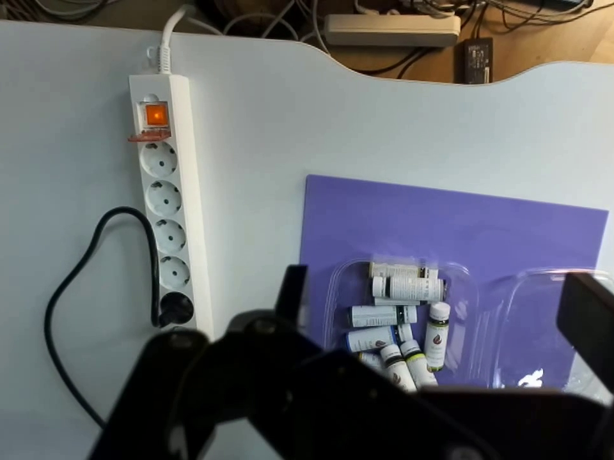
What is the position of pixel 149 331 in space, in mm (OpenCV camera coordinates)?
(-195, 127, 606)

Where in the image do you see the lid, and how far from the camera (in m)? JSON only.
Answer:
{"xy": [528, 319], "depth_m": 0.513}

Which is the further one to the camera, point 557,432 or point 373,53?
point 373,53

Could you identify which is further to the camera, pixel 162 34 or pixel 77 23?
pixel 77 23

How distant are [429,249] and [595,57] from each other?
0.925 meters

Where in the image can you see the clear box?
[465, 303]

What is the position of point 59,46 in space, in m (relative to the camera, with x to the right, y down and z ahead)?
(-0.266, -0.199, 0.537)

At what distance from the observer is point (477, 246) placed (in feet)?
1.656

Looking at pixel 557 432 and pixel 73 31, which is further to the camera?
pixel 73 31

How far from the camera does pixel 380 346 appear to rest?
0.529 metres

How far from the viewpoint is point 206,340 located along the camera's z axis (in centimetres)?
11.2

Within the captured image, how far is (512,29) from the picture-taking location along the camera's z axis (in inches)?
43.76

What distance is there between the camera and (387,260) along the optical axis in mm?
526

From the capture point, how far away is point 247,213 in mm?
545

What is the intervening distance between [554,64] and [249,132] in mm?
325

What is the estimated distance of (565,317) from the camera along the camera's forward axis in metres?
0.151

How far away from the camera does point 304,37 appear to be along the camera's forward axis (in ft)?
3.801

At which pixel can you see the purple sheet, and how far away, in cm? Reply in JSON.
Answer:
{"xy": [397, 220], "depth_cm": 51.5}

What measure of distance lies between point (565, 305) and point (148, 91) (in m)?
0.451

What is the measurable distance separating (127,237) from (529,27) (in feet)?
3.442

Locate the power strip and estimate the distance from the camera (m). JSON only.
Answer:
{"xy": [183, 213], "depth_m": 0.516}
